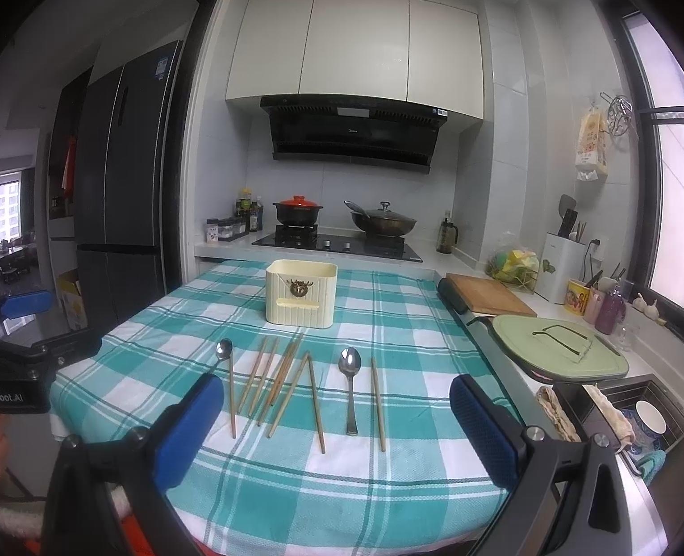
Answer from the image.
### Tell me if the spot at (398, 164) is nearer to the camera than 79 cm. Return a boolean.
false

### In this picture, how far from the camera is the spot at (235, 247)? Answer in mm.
around 1083 mm

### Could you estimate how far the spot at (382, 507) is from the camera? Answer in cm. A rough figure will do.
around 22 cm

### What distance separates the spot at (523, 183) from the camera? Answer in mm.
around 968 mm

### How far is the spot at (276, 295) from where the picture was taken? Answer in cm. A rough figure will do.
around 60 cm

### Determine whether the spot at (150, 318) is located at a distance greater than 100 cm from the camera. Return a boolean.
false

